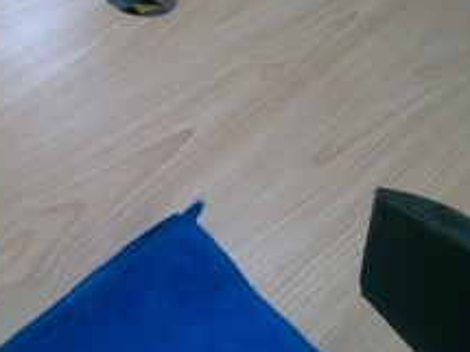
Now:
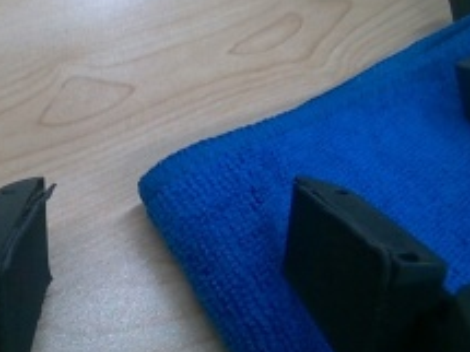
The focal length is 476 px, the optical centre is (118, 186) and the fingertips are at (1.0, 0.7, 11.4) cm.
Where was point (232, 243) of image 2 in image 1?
out of view
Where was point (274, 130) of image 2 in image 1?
out of view
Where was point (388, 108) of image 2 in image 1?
[90, 324]
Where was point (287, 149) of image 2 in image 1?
out of view
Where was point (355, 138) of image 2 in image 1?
out of view
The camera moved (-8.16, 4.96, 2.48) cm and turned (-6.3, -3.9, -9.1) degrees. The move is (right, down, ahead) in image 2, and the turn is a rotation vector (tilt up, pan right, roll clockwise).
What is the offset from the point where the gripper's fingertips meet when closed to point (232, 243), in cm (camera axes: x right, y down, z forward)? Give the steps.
Same point in image 1: out of view, so can't triangulate
Depth by eye ≈ 9.5 cm
Right of the camera = (x - centre x) * depth / focal length = (232 - 118) * 9.5 / 476 = 2.3 cm
Down from the camera = (y - centre y) * depth / focal length = (243 - 186) * 9.5 / 476 = 1.1 cm
Offset = (right, down, depth) - fingertips = (2.3, 1.1, 9.5) - (1.0, 0.7, 11.4) = (1.3, 0.4, -1.9) cm
If I closed now, would that point be between the fingertips? yes
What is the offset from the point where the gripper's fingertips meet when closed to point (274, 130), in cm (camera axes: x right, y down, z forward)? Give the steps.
Same point in image 1: out of view, so can't triangulate
Depth by eye ≈ 12.1 cm
Right of the camera = (x - centre x) * depth / focal length = (274 - 118) * 12.1 / 476 = 4.0 cm
Down from the camera = (y - centre y) * depth / focal length = (130 - 186) * 12.1 / 476 = -1.4 cm
Offset = (right, down, depth) - fingertips = (4.0, -1.4, 12.1) - (1.0, 0.7, 11.4) = (3.0, -2.1, 0.7) cm
If I closed now, would that point be between the fingertips? no
